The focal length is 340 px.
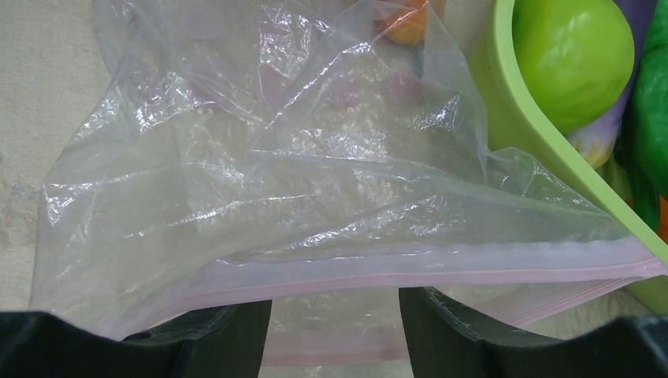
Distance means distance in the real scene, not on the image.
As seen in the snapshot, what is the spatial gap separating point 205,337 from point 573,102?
18.7 cm

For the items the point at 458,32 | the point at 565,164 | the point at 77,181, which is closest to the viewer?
the point at 565,164

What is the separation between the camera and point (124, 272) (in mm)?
192

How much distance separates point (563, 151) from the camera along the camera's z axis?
14.7 cm

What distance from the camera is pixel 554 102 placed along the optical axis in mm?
167

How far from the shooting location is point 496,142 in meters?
0.191

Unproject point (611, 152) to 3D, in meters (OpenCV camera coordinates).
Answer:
(0.172, -0.026, 0.213)

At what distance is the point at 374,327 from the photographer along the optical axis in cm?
19.6

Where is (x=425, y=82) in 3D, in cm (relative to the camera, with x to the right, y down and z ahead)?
(5.4, -6.9, 21.3)

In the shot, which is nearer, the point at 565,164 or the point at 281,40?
the point at 565,164

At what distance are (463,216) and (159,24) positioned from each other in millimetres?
209

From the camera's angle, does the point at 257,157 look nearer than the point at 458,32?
Yes

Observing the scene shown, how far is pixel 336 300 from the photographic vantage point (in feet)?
0.631

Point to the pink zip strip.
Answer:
[441, 276]

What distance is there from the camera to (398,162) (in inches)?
8.10

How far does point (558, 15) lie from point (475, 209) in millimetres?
102

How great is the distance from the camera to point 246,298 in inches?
4.07

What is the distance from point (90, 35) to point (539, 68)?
24.4 centimetres
